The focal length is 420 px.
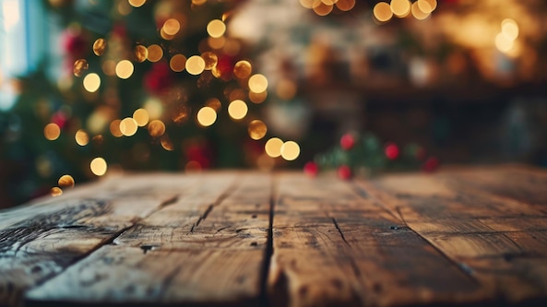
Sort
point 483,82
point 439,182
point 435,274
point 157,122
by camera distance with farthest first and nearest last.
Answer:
point 483,82 > point 157,122 > point 439,182 > point 435,274

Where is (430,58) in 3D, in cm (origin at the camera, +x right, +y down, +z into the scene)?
(118, -72, 318)

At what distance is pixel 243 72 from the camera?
2322mm

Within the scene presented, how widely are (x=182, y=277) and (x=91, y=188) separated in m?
0.80

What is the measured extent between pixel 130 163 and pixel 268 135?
769 mm

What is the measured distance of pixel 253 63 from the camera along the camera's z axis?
2340mm

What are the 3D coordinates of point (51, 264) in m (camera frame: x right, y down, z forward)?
(-0.24, 0.12, 0.46)

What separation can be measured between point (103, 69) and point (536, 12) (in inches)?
131

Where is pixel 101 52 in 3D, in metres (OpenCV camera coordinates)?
(-0.89, -0.53, 2.19)

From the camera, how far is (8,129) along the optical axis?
227 centimetres

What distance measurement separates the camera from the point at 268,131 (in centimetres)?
244

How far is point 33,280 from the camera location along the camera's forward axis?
41 cm

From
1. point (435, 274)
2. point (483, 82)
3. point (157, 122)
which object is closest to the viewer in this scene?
point (435, 274)

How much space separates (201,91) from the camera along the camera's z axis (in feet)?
7.30

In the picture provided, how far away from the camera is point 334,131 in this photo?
3485 millimetres

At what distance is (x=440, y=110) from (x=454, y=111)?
0.13 m

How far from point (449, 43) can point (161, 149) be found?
2.33 metres

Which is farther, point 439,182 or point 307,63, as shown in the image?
point 307,63

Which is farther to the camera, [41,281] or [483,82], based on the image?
[483,82]

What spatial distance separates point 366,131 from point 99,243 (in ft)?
9.99

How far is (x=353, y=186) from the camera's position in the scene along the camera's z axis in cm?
113

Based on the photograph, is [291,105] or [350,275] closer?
[350,275]

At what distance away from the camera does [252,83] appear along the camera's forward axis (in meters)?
2.46
